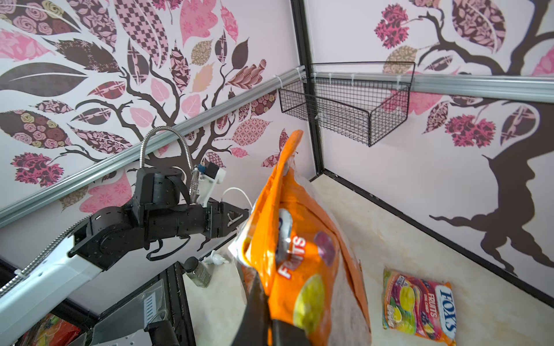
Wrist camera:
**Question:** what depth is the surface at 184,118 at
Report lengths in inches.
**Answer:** approx. 23.5 inches

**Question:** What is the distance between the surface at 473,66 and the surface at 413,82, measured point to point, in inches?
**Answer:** approx. 3.8 inches

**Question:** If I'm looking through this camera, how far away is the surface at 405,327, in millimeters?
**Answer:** approx. 425 millimeters

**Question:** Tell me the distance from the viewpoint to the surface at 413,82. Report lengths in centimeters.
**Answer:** approx. 45.6 centimeters

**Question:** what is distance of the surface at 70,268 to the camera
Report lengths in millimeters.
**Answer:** approx. 276 millimeters

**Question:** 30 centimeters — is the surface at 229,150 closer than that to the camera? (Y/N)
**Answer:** N

